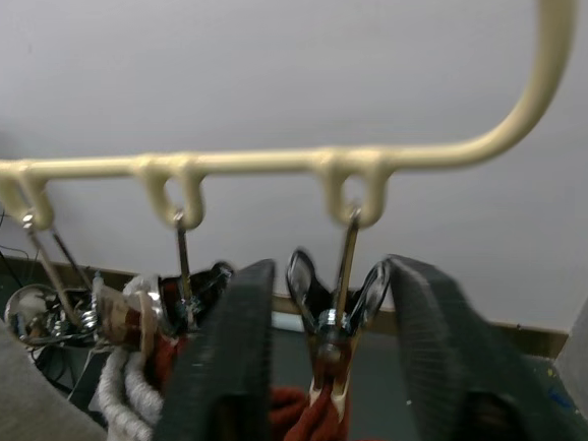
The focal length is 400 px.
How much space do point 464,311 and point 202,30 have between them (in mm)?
779

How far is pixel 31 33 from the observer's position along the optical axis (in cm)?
82.1

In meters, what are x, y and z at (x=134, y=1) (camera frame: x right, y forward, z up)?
(-0.295, 0.735, 0.406)

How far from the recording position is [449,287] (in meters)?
0.081

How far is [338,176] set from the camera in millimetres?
123

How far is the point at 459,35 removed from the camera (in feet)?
2.075

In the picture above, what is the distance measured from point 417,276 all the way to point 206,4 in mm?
759

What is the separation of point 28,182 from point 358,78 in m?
0.638

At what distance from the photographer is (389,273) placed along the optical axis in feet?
0.347

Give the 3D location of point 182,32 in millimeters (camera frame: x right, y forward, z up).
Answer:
(-208, 742, 352)

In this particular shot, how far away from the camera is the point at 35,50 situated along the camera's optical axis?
32.98 inches

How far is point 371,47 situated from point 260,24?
19.9 cm

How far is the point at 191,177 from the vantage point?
141mm

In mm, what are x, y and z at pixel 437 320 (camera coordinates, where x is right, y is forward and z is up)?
(26, 71, -18)

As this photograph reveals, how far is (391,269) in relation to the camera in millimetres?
102

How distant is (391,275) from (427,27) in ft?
2.154

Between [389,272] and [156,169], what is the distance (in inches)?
3.45

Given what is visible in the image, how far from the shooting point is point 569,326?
0.900 meters
